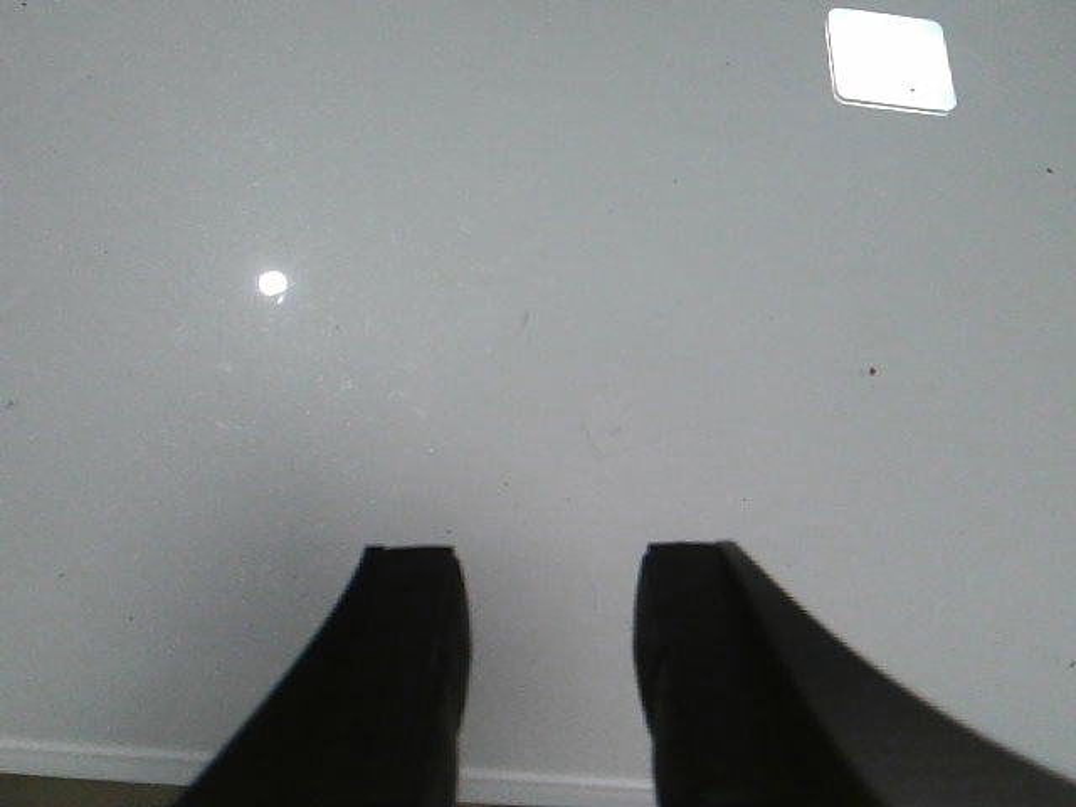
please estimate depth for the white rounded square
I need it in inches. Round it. 17
